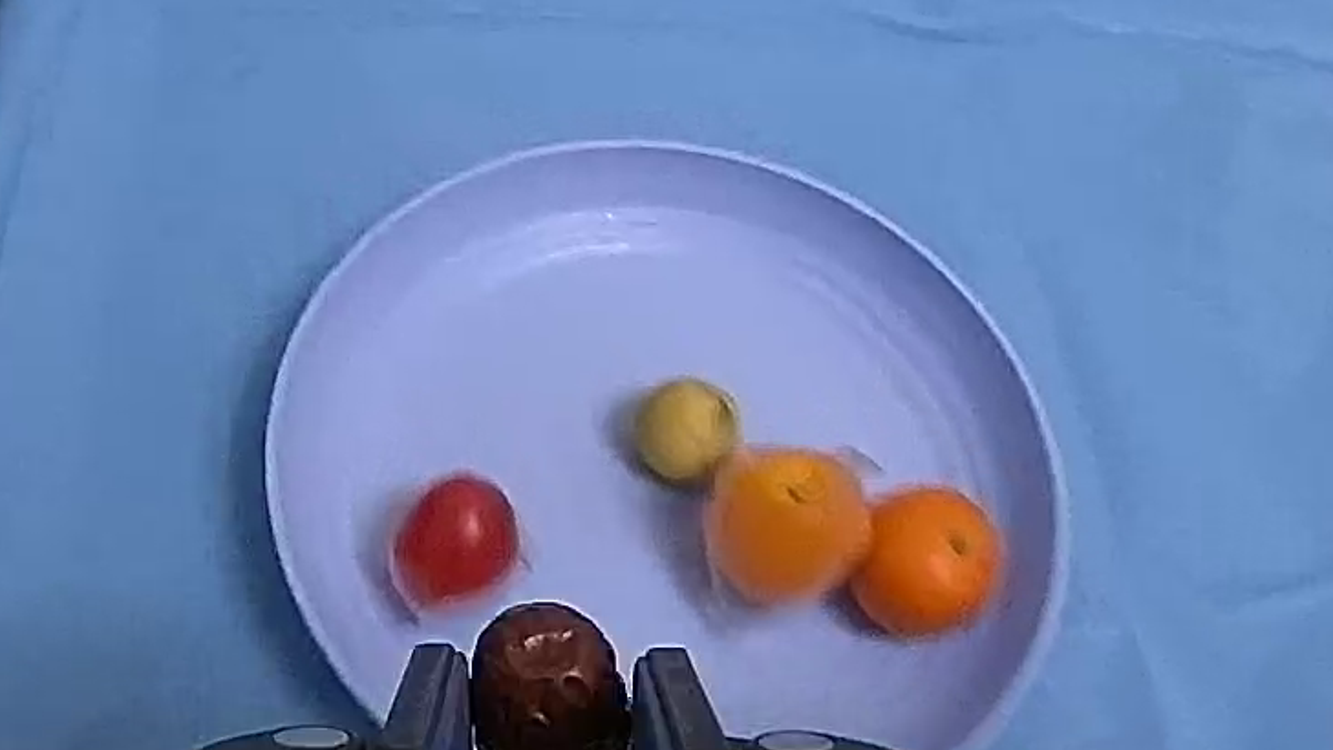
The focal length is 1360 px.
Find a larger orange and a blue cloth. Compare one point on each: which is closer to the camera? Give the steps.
Larger orange: pixel (785, 527), depth ≈ 30.7 cm
Blue cloth: pixel (1110, 64), depth ≈ 46.1 cm
Depths: 30.7 < 46.1
Closer: larger orange
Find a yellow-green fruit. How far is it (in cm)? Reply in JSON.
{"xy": [684, 427], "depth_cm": 33.2}
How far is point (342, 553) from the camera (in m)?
0.314
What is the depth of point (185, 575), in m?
0.317
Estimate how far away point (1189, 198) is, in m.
0.430
